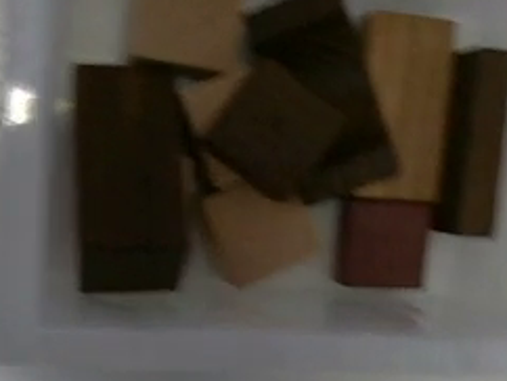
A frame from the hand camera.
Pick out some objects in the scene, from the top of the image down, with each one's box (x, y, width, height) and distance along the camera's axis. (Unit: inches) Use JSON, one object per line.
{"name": "light wooden block", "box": [354, 13, 101, 190], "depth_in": 10.3}
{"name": "dark brown wooden block", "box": [203, 59, 141, 142], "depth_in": 9.2}
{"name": "dark brown wooden block", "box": [73, 65, 113, 228], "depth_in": 9.4}
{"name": "light wooden block", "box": [178, 67, 71, 123], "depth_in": 9.5}
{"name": "light wooden block", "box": [201, 186, 117, 101], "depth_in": 10.3}
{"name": "dark brown wooden block", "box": [335, 199, 97, 90], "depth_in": 10.8}

